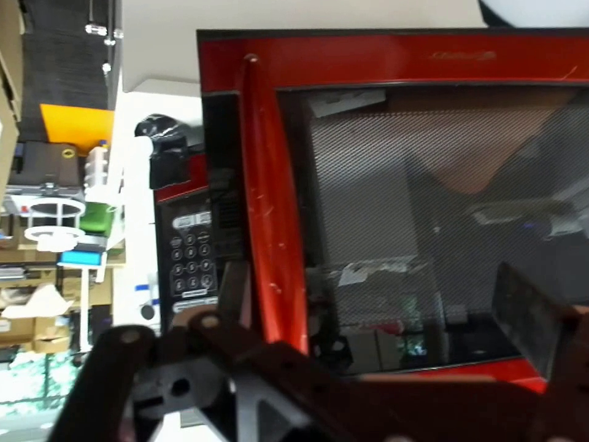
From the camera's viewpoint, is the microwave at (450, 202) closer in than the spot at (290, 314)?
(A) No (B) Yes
(A) No

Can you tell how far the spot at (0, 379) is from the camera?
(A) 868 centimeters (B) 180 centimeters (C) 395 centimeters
(C) 395 centimeters

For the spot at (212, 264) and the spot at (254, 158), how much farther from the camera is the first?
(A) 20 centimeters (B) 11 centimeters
(A) 20 centimeters

